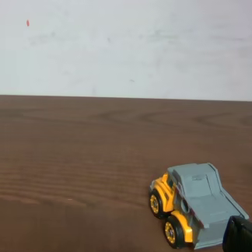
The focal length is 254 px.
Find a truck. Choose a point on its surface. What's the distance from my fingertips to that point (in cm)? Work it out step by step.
Where the fingertips would meet: pixel (97, 229), depth ≈ 9.5 cm
Truck: pixel (195, 207), depth ≈ 24.1 cm
Ahead = object depth - fingertip depth = 24.1 - 9.5 = 14.6 cm
Right of the fingertips ≈ 9.2 cm
Down from the fingertips ≈ 3.0 cm
Straight-line distance = sqrt(ahead^2 + right^2 + down^2) = sqrt(14.6^2 + 9.2^2 + 3.0^2) = 17.5 cm
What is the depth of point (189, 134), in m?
0.470
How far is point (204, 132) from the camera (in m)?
0.475
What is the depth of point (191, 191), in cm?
25.2
